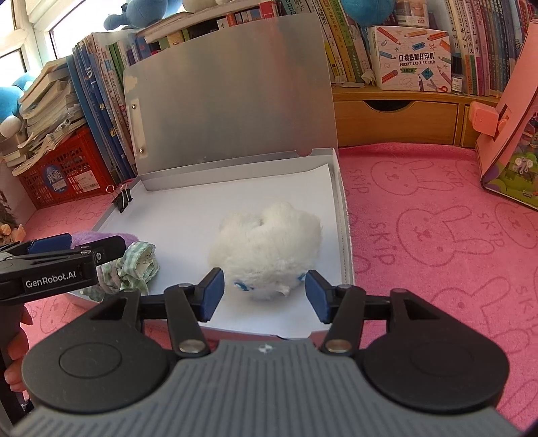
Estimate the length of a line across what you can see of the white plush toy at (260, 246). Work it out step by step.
Actual size ≈ 8.1 cm
Edge pixels: (219, 232), (314, 266)
Apparent size = √((314 - 219)² + (266 - 232)²) = 101 px
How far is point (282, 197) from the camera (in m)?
0.283
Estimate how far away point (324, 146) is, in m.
0.302
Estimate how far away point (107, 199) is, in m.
0.399
